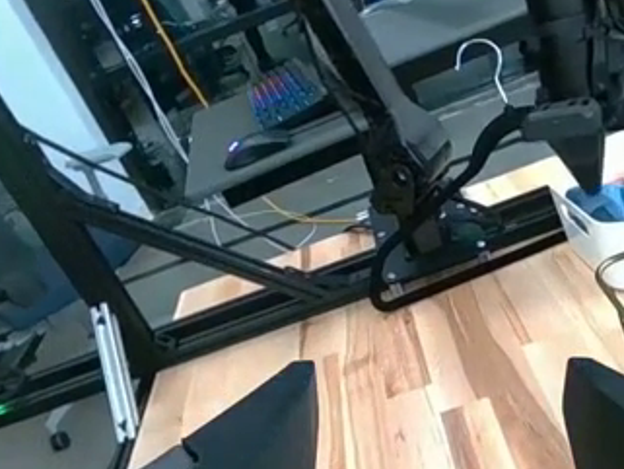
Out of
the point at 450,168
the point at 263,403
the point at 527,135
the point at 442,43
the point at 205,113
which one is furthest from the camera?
the point at 205,113

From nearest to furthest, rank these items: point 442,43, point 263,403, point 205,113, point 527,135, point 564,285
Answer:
point 263,403 → point 527,135 → point 564,285 → point 442,43 → point 205,113

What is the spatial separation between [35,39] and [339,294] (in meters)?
3.29

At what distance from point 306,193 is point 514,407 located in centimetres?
275.7

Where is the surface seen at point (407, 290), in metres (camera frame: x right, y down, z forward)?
(0.109, 0.064, 0.704)

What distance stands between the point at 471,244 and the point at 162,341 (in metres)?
0.39

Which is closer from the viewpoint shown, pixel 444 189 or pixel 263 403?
pixel 263 403

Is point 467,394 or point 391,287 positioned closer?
point 467,394

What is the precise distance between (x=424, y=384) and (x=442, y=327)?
0.265ft

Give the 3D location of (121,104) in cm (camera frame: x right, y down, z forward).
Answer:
(-106.0, -73.2, 378.4)

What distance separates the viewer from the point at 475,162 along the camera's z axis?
0.68 m

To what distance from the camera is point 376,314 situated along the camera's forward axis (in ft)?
2.30

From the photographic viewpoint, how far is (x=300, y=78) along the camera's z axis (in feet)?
4.67

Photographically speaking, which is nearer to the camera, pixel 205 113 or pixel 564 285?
pixel 564 285

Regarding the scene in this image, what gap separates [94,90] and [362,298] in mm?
3342

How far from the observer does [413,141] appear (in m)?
0.65

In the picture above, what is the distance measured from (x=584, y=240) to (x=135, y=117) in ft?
11.39

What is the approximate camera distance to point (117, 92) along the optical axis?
376.3 centimetres

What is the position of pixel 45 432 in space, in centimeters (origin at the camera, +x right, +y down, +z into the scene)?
(-96.6, 72.9, 240.1)

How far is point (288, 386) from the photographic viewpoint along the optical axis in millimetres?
93

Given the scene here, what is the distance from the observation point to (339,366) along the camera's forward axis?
64.6 cm

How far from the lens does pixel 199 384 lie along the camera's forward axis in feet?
2.37

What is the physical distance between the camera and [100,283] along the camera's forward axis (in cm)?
73.1
